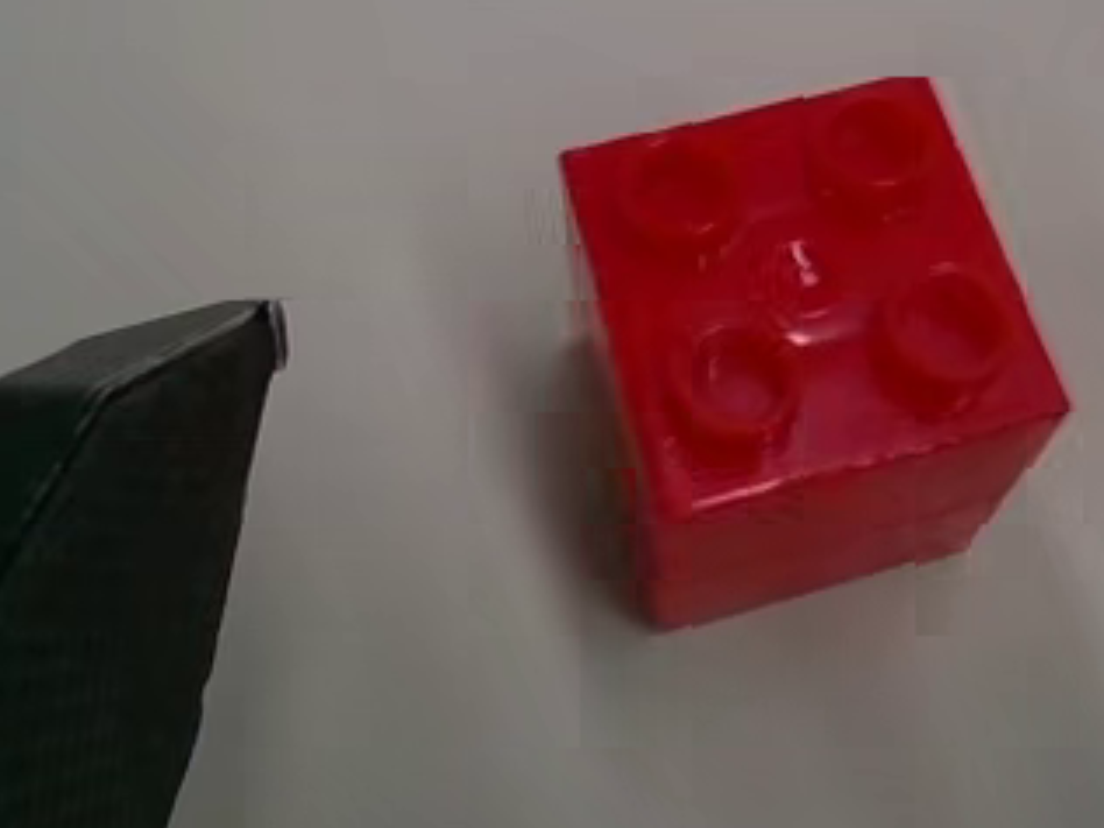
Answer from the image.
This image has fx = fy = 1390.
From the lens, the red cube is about 10 cm away.
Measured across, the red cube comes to 3 cm.
